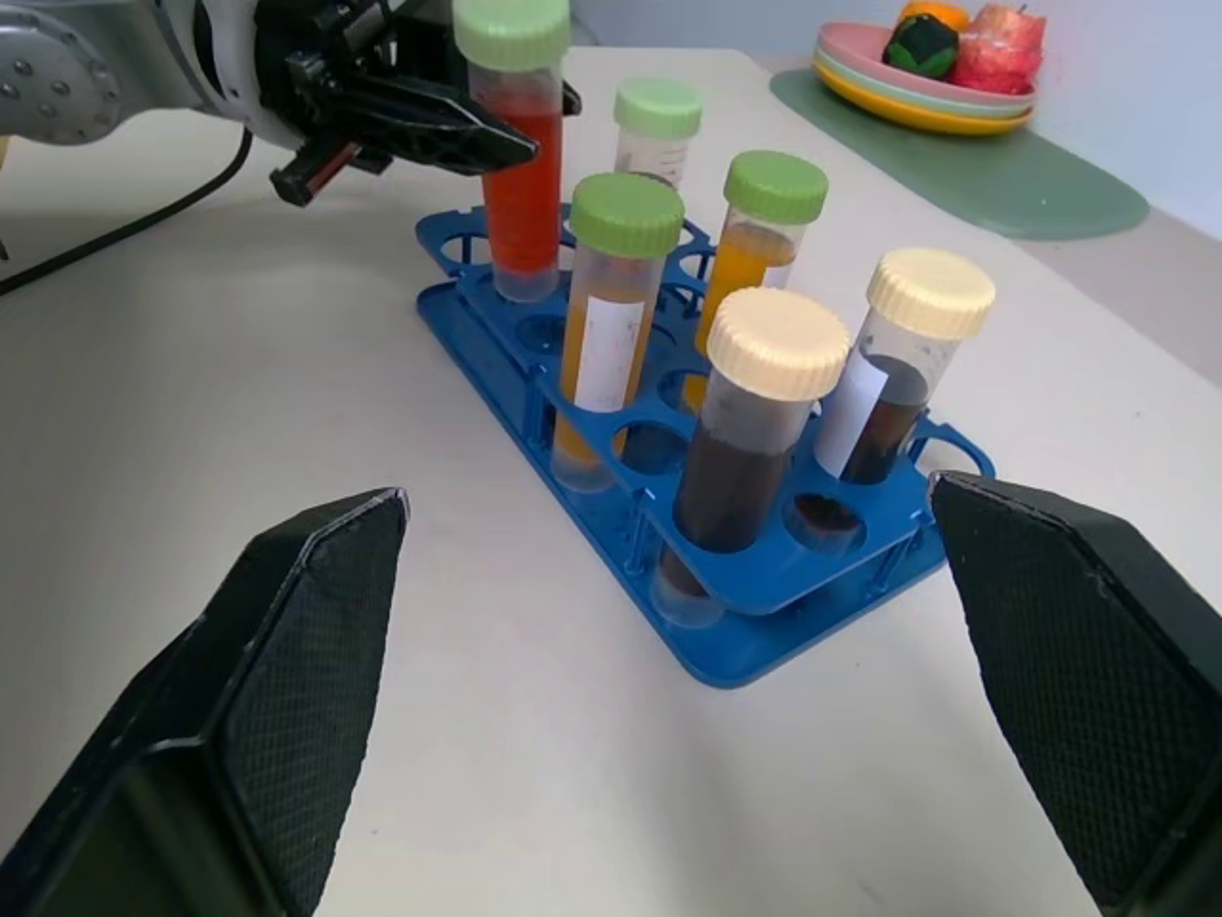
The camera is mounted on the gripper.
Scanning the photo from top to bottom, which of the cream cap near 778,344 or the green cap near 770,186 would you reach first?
the green cap
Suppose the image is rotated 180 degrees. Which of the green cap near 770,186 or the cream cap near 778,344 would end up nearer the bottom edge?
the green cap
